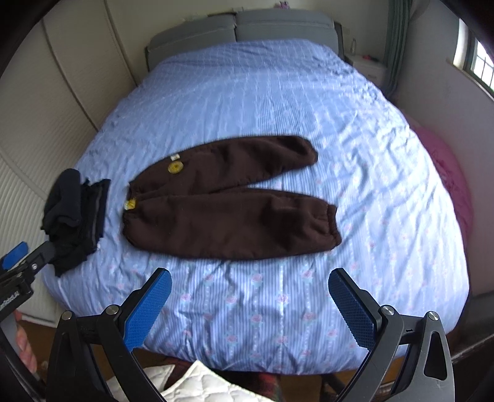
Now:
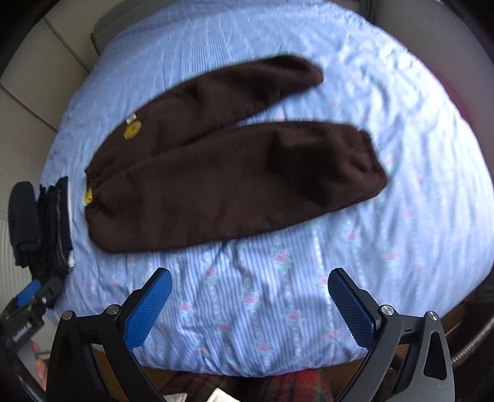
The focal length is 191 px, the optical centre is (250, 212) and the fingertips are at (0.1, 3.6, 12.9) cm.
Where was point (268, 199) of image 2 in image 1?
[255, 240]
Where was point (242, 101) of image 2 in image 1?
[255, 170]
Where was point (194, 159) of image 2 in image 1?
[216, 204]
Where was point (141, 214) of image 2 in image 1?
[172, 229]
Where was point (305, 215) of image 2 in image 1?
[276, 254]
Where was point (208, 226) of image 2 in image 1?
[215, 247]
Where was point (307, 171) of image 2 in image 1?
[283, 227]
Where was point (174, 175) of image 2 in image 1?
[201, 210]
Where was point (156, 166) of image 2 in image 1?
[190, 201]
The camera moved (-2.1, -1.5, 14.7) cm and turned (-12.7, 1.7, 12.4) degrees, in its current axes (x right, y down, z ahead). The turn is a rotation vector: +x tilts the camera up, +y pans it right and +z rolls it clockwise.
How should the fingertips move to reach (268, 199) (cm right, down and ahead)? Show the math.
In image 1: (255, 240)
Lens distortion: small
Without the rotation = (255, 240) rotated by (12.7, -1.7, -12.4) degrees = (251, 197)
Parallax in x = 251 - 268 = -17 px
Pixels from centre = 251 - 250 = 1 px
Depth = (focal length · move right - pixels from centre · move ahead) / parallax = (191 · (-2.1) - 1 · 14.7) / (-17) = (-401.1 - 14.7) / (-17) = -415.8 / (-17) = 24.5 cm
Right of the camera = (x - centre x) · depth / focal length = (268 - 250) · 24.5 / 191 = 2.3 cm
Down from the camera = (y - centre y) · depth / focal length = (199 - 212) · 24.5 / 191 = -1.7 cm
From the fingertips = (right, down, depth) - fingertips = (2.3, -1.7, 24.5) - (0.1, 3.6, 12.9) = (2.2, -5.3, 11.6) cm
Would the fingertips close on that exact spot? no
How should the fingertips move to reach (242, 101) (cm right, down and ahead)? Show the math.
In image 1: (255, 170)
Lens distortion: too large to triangulate
Estimated depth ≈ 28.0 cm
Right of the camera ≈ -1.4 cm
Down from the camera ≈ -18.4 cm
From the fingertips = (right, down, depth) - fingertips = (-1.4, -18.4, 28.0) - (0.1, 3.6, 12.9) = (-1.5, -22.0, 15.1) cm
Would the fingertips close on that exact spot? no
